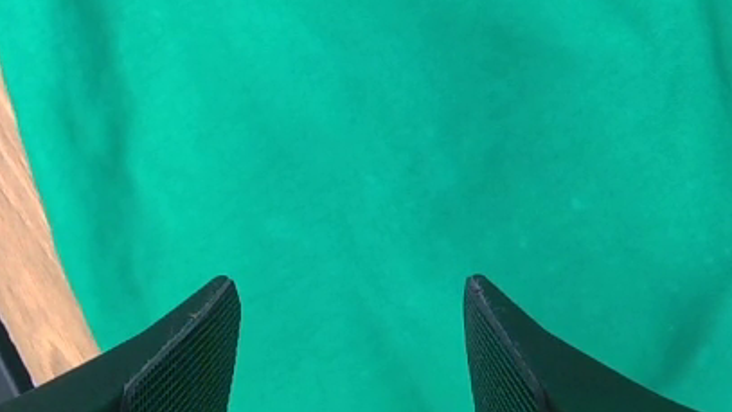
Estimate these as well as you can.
Depth-wise, along the approach, the bright green soft-cloth t-shirt at x=357, y=35 lies in front of the fingers by 11.3cm.
